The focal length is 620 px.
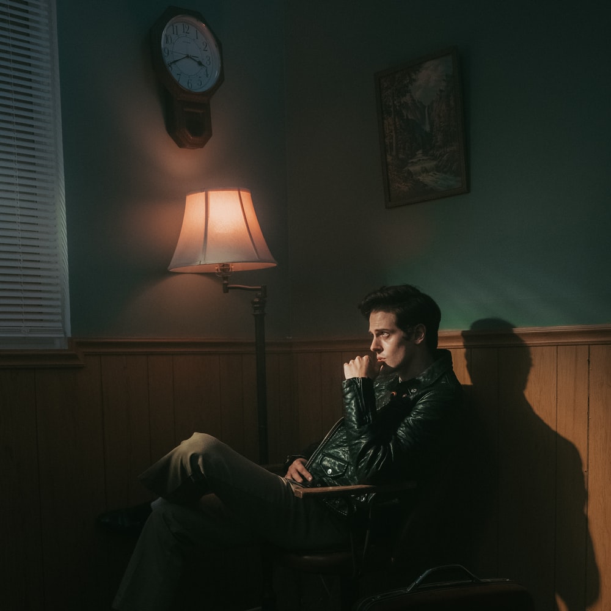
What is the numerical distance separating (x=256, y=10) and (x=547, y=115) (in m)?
1.54

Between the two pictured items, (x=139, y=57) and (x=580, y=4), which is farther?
(x=139, y=57)

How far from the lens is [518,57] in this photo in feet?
7.31

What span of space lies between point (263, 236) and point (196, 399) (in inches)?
29.4

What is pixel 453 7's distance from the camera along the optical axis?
2426mm

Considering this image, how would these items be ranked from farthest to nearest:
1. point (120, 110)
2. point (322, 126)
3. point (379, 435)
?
1. point (322, 126)
2. point (120, 110)
3. point (379, 435)

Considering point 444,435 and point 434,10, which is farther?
point 434,10

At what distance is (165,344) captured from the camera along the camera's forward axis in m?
2.52

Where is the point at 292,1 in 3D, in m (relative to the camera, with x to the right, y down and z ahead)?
(-0.06, -1.48, 3.01)

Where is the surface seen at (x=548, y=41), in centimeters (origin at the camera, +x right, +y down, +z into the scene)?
(85, -92, 215)

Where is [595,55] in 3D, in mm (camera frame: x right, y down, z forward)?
(956, -825, 2035)

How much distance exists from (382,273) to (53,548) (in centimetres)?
166

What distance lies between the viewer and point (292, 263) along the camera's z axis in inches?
119

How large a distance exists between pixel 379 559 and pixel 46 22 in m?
2.19

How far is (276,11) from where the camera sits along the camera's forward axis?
304 cm

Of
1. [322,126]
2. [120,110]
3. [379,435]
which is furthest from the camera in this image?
[322,126]

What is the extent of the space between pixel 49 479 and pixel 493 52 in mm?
2231

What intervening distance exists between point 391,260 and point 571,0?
3.75 feet

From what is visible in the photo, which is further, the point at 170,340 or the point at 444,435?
the point at 170,340

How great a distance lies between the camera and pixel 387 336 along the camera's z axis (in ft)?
7.16

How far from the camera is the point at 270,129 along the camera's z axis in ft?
9.81

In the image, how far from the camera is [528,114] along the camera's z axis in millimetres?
2203

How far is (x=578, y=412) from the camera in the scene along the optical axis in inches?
81.0
